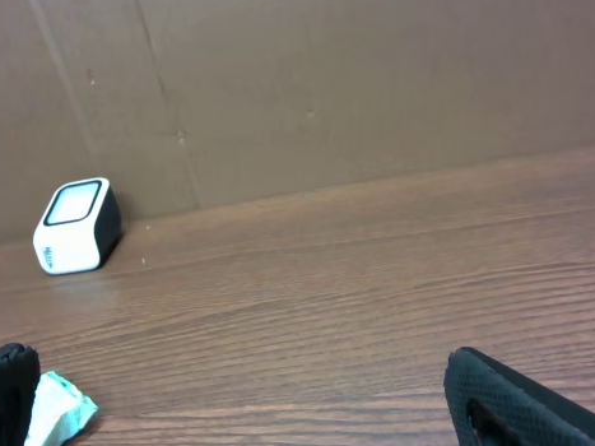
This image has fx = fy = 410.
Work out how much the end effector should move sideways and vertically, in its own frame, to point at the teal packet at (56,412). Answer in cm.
14.3 to the left / 18.6 down
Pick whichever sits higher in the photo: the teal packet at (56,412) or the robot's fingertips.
The robot's fingertips
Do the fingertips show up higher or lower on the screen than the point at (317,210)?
Lower
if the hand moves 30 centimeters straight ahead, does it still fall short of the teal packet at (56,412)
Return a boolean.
False
